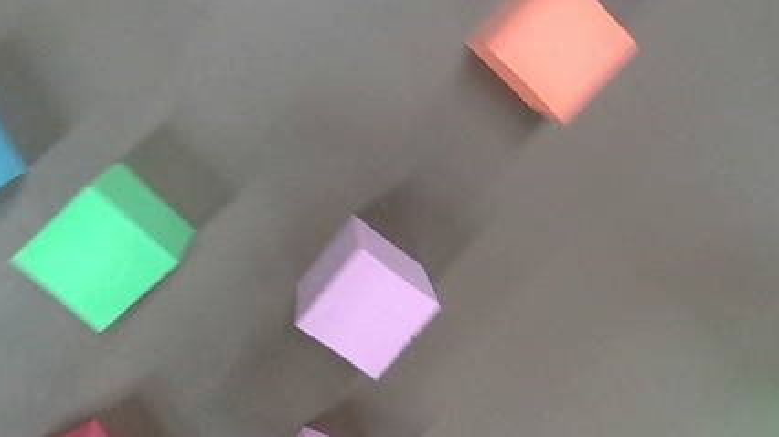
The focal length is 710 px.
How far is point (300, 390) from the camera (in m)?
0.485
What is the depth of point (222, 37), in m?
0.414
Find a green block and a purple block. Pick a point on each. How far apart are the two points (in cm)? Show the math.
Green block: at (116, 238), depth ≈ 37.6 cm
Purple block: at (364, 295), depth ≈ 40.5 cm
Gap in the image plane ≈ 13.4 cm
Depth gap = 40.5 - 37.6 = 2.9 cm
Distance = √(gap in the image plane² + depth gap²) = √(13.4² + 2.9²) = 13.7 cm
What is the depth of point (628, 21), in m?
0.452
